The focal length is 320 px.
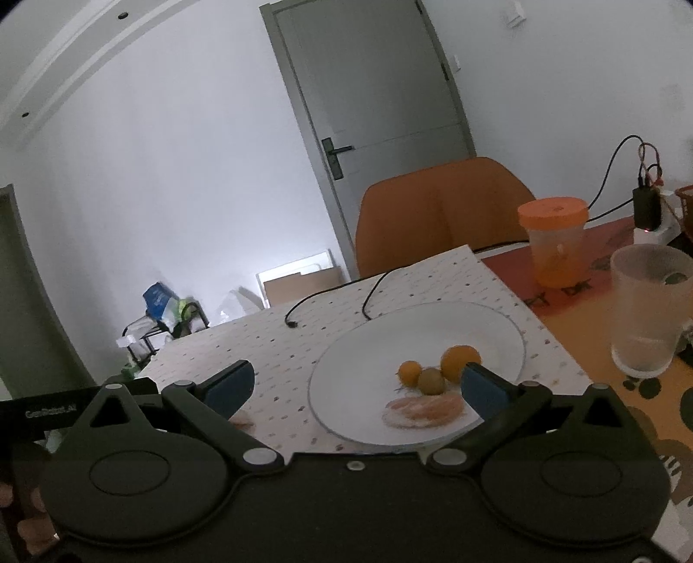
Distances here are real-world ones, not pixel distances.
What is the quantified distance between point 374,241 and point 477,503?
27.85 inches

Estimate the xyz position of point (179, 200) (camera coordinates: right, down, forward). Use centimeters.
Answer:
(-105.5, -52.3, 168.9)

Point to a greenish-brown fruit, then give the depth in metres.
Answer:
(431,381), 0.271 metres

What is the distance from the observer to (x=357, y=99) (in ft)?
4.871

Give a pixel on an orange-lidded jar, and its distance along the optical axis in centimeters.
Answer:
[555, 243], 34.5 centimeters

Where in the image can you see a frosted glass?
(650, 308)

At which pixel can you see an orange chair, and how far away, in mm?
[438, 208], 767 mm

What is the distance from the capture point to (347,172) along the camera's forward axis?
162.3cm

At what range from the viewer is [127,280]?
6.122 feet

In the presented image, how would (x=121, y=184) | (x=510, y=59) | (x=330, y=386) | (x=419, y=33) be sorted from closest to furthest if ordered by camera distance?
(x=330, y=386), (x=510, y=59), (x=419, y=33), (x=121, y=184)

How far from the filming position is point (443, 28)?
1209mm

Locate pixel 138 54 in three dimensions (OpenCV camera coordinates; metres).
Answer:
(-1.414, -1.516, 1.323)

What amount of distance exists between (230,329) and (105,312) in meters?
2.182

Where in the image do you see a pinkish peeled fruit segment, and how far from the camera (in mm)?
(422, 409), 241 mm

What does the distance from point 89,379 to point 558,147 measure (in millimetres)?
3312

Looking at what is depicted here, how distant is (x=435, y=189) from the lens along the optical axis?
2.513 feet

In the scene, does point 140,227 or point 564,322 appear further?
point 140,227

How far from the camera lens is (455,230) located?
765mm

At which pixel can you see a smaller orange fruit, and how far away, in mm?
(409,373), 292 mm

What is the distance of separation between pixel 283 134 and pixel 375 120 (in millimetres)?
491

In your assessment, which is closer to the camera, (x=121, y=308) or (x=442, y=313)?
(x=442, y=313)

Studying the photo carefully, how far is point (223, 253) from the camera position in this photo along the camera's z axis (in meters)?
1.799

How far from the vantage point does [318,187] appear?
1.669 metres
